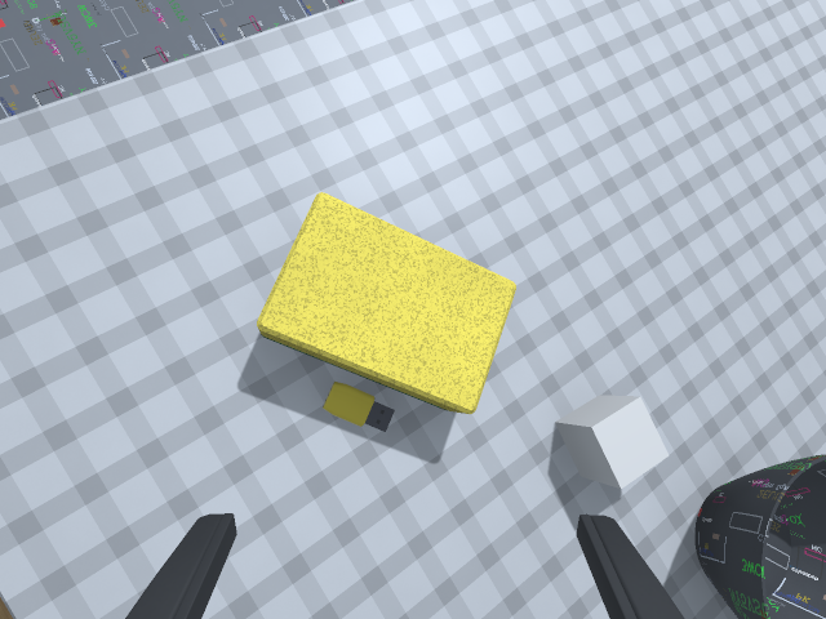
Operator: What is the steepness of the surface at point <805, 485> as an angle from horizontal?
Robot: 65°
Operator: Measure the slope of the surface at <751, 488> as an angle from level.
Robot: 68°
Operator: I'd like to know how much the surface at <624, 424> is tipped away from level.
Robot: 0°
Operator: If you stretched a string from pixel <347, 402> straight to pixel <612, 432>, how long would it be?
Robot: 135 mm
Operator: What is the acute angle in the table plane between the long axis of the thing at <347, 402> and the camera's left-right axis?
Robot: 23°
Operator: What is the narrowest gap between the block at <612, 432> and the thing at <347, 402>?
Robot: 96 mm
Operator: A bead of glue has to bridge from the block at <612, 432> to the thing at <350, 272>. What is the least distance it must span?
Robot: 61 mm
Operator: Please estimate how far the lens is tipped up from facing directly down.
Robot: 17°
